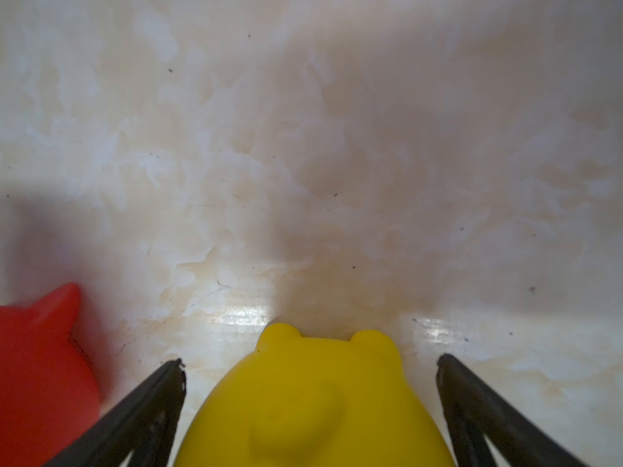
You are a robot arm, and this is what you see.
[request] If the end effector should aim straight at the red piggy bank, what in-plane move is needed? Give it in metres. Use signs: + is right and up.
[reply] -0.131, -0.028
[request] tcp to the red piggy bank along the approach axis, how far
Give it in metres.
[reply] 0.011
